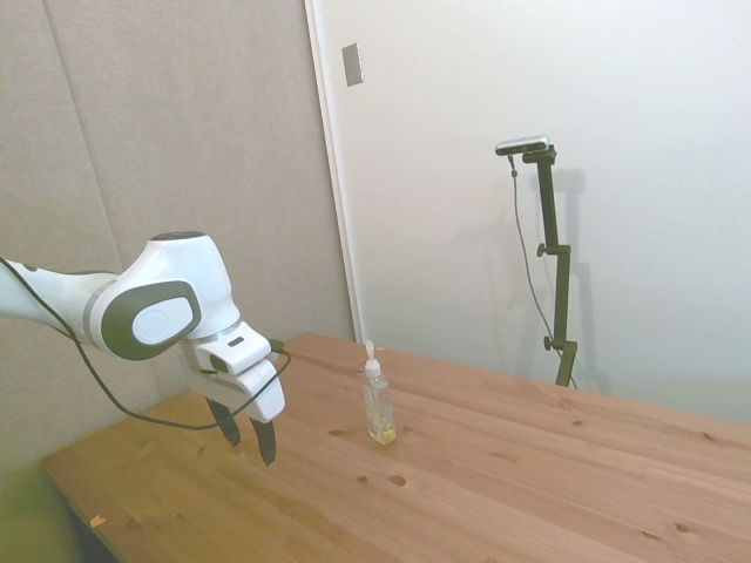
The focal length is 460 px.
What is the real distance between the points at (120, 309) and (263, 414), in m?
0.216
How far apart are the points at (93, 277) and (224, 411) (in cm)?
27.1
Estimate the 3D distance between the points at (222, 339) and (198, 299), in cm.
6.7
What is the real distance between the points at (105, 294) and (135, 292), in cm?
3.8
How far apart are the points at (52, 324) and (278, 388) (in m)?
0.283
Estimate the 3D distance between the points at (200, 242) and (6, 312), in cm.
21.8
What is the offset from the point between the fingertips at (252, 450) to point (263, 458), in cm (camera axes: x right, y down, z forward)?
2.6, -0.5, -4.1
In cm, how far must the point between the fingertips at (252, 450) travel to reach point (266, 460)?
4.9
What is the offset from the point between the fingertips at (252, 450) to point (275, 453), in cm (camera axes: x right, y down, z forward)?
4.0, -0.7, -2.8
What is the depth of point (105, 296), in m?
0.519
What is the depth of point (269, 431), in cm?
65.9
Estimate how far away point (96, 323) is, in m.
0.512
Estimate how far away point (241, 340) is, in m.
0.608
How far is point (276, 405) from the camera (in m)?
0.610
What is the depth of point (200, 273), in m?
0.577
